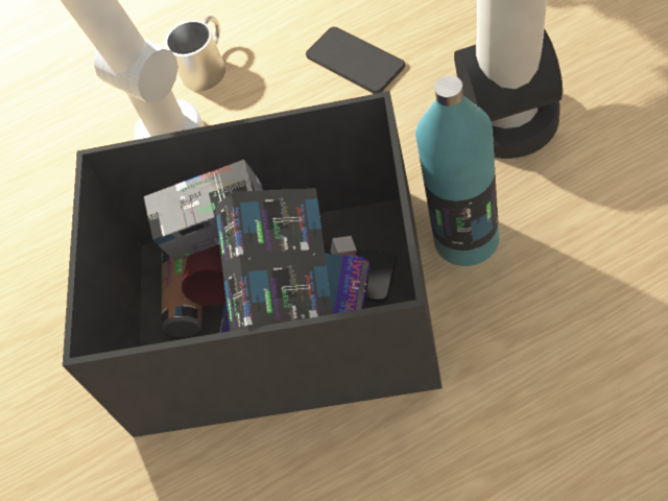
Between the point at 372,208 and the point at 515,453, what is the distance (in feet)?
1.316

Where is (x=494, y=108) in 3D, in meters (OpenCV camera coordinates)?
(0.212, -0.188, 1.279)

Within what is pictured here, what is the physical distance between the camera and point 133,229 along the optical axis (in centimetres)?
135.8

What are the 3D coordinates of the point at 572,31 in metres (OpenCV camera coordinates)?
(0.360, -0.330, 1.460)

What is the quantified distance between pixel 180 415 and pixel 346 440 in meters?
0.207

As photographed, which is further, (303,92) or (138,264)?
(303,92)

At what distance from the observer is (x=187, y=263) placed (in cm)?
123.0

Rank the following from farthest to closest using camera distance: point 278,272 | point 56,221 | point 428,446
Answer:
point 56,221, point 428,446, point 278,272

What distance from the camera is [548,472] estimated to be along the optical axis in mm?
1121

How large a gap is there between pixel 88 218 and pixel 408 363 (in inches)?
16.98

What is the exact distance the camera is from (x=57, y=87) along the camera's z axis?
1.597 metres

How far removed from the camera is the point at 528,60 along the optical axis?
1.213 meters

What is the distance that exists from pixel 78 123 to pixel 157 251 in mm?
303

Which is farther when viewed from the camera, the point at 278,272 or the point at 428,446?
the point at 428,446

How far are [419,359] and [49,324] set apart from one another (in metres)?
0.549

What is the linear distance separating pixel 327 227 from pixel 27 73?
0.634 meters

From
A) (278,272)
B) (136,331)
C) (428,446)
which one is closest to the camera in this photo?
(278,272)

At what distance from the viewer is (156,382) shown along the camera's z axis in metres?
1.111

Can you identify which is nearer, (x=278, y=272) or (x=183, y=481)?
(x=278, y=272)

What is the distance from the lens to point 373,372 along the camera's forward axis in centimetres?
114.0

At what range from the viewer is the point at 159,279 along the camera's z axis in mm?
1357

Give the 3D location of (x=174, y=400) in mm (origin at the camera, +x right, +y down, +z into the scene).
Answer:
(-190, 179, 1156)

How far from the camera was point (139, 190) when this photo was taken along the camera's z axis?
4.214ft
